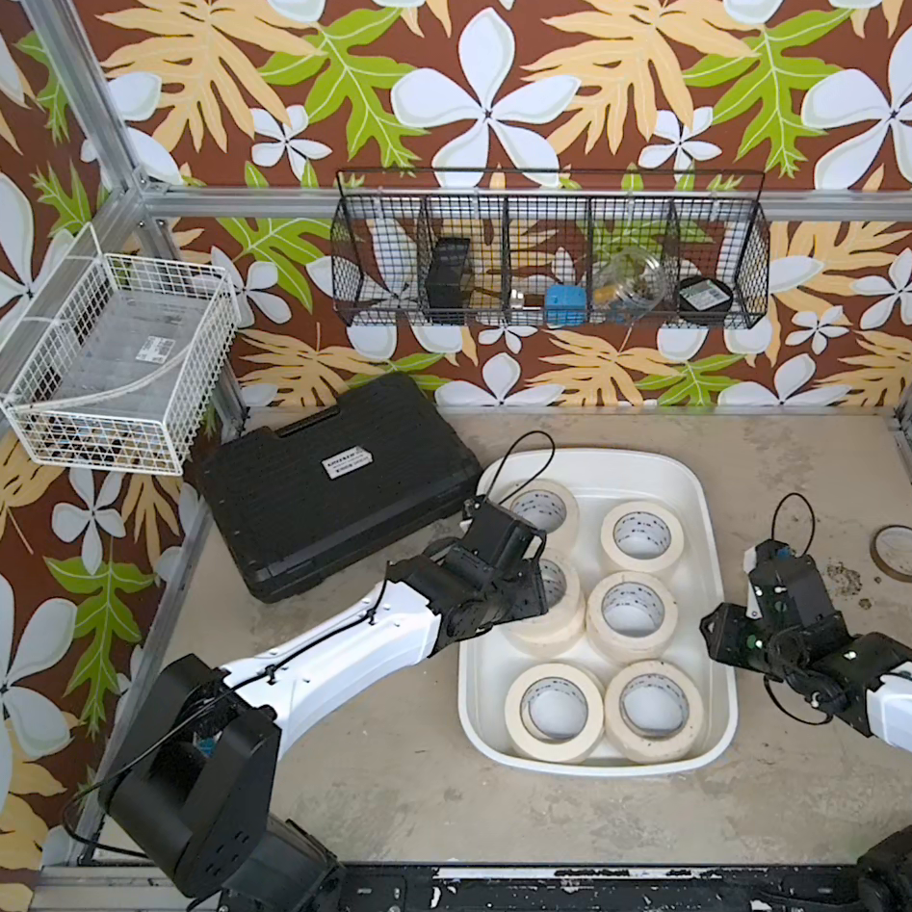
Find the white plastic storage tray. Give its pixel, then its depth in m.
(624, 667), 0.866 m
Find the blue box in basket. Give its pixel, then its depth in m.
(566, 303), 0.969 m
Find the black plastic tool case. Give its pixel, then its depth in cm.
(320, 490), 105.1 cm
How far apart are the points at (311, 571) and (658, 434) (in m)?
0.608
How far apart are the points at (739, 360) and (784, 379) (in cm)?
9.8
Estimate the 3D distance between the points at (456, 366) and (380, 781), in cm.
66.8
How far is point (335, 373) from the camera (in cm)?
122.2
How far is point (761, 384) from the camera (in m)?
1.241
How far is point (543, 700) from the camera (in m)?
0.911
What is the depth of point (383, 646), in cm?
54.4
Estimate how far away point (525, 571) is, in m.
0.790
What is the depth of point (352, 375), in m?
1.221
